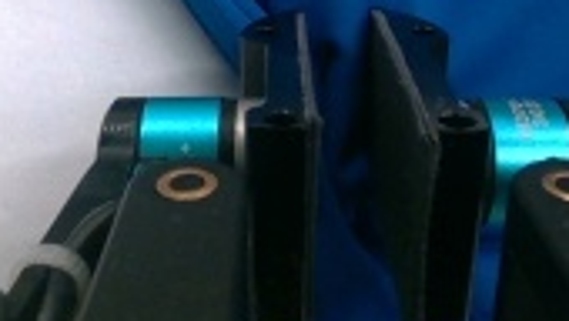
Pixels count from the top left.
distance camera point [148, 299]
A) 4.8 inches B) 2.4 inches
-> B
Need depth of point [356, 245] from the camera.
A) 3.9 inches B) 2.5 inches C) 1.7 inches D) 1.1 inches
-> A
Do you think point [152, 8] or point [175, 118] is closer to the camera?
A) point [152, 8] B) point [175, 118]
-> B
How far off is point [51, 188] from whoever took this picture?
A) 10.9 inches B) 6.7 inches C) 4.1 inches D) 2.5 inches
-> C
Compared with point [289, 71], is point [500, 65] farther from the camera?
A) No B) Yes
-> B
How far is it from point [500, 65] over to point [152, 8]?
A) 2.3 inches B) 1.4 inches
-> A
